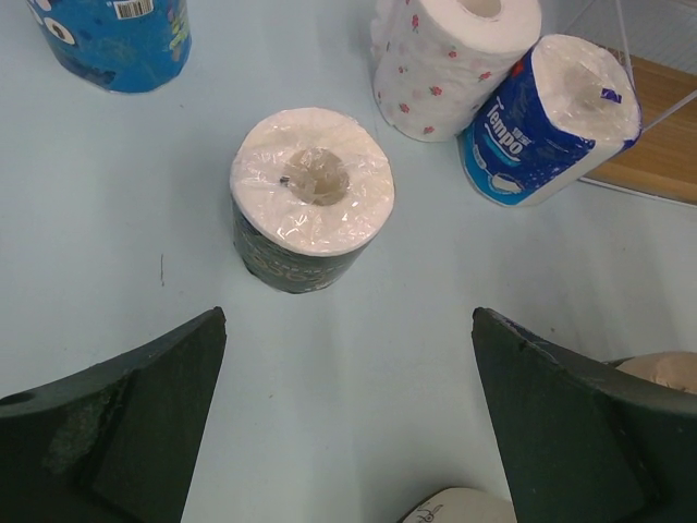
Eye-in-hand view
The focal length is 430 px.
> Next, the distance between point 539,44 and point 594,422. [centimeters] A rough figure will do.
34 cm
> Please compare point 175,359 and point 594,422 and say which is nearer to the camera.
Point 594,422
> Is point 420,240 out past 63 cm from the camera?
No
